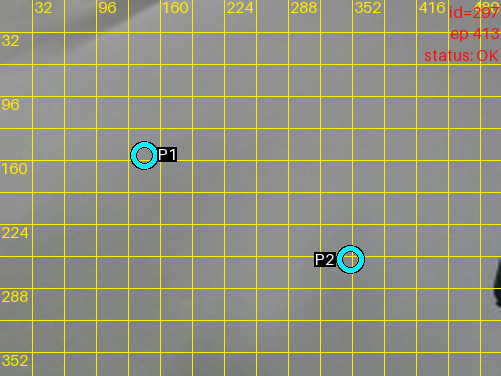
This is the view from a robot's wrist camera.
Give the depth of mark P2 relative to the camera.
Roughly 16.7 centimetres.

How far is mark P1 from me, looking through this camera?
Roughly 19.2 centimetres.

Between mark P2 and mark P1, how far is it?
Roughly 8.1 centimetres.

